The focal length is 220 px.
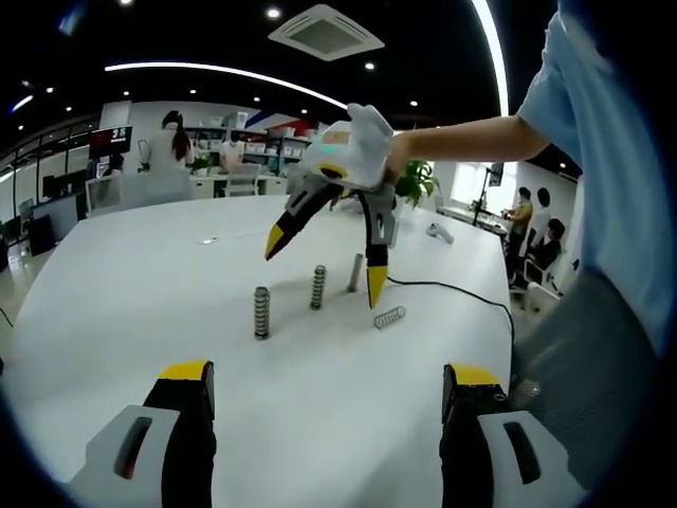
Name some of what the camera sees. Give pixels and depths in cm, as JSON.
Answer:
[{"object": "loose spring", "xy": [389, 315], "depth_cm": 27.7}, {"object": "bare pin", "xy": [355, 273], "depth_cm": 33.3}]

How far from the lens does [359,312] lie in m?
0.29

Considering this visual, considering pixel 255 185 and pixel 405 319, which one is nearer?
pixel 405 319

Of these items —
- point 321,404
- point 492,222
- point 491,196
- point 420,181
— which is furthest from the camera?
point 491,196

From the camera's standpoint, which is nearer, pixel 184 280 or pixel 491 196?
pixel 184 280

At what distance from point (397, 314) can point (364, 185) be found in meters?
0.17

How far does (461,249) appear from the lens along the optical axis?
73.7 centimetres

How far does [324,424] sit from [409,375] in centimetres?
10.4

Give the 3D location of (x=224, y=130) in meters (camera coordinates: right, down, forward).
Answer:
(-2.740, -3.365, 4.487)

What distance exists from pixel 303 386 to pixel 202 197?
3.00 metres

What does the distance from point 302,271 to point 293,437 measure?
11.00 inches

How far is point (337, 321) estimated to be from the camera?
0.884 feet

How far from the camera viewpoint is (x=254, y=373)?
6.94 inches

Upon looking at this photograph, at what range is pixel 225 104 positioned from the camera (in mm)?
4187

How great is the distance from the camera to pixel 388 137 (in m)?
0.17

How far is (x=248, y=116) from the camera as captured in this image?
4.74 m

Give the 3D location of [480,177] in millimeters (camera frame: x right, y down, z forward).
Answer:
(3543, -2045, 4194)

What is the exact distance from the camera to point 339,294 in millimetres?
329
